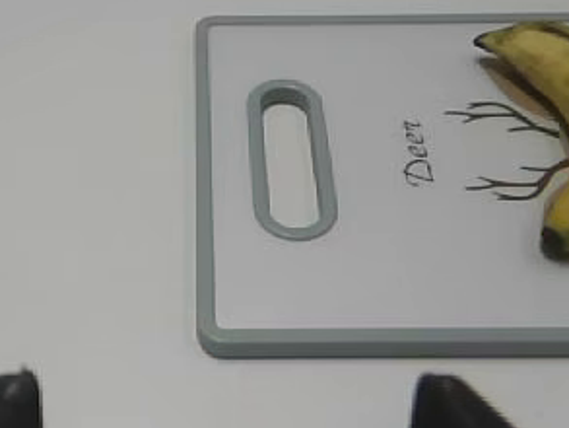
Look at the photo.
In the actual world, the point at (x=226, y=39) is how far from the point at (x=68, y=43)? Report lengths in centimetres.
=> 9.0
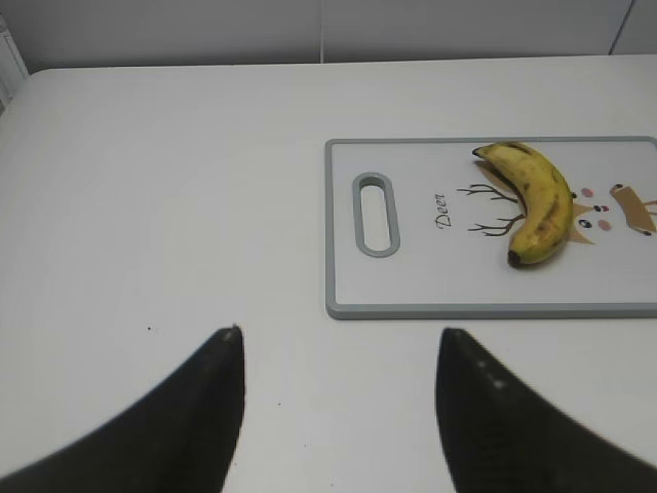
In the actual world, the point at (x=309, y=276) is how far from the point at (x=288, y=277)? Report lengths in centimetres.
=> 1.8
